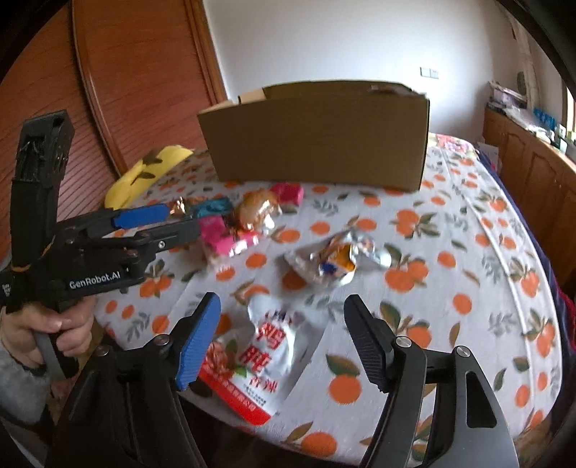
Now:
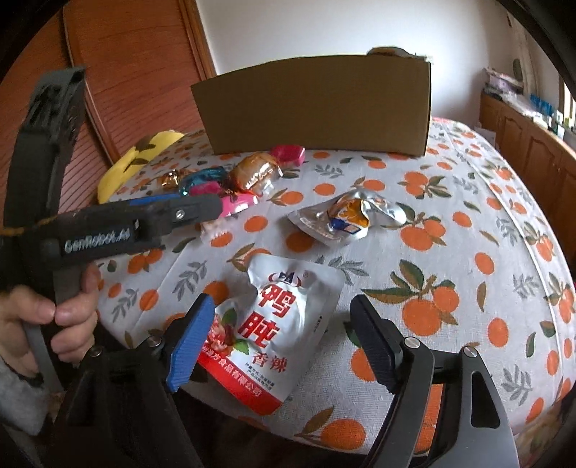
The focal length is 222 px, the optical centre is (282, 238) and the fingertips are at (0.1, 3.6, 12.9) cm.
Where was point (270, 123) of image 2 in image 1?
[273, 156]
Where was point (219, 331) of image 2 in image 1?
[223, 357]
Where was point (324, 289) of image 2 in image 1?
[310, 329]
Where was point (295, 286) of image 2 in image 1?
[286, 323]
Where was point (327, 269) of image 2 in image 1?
[314, 311]
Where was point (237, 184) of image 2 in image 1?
[240, 223]
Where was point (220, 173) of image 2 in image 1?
[224, 204]
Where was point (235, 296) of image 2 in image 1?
[237, 328]
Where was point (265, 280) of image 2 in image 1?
[262, 317]
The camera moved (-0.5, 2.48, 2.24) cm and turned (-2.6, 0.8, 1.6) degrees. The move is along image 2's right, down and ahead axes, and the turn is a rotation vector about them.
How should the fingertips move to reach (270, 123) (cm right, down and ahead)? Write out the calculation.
Same point in image 1: (273, 156)
Lens distortion: too large to triangulate
Depth by eye ≈ 25.8 cm
Right of the camera ≈ -1.5 cm
Down from the camera ≈ -14.7 cm
From the fingertips = (right, down, depth) - fingertips = (-1.5, -14.7, 25.8) - (0.1, 3.6, 12.9) = (-1.6, -18.3, 12.9) cm
Is that point where the fingertips would close? no
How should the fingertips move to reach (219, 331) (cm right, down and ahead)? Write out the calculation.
Same point in image 1: (223, 357)
Lens distortion: too large to triangulate
Depth by eye ≈ 11.3 cm
Right of the camera ≈ -3.5 cm
Down from the camera ≈ 5.2 cm
From the fingertips = (right, down, depth) - fingertips = (-3.5, 5.2, 11.3) - (0.1, 3.6, 12.9) = (-3.6, 1.6, -1.6) cm
Is that point where the fingertips would close? maybe
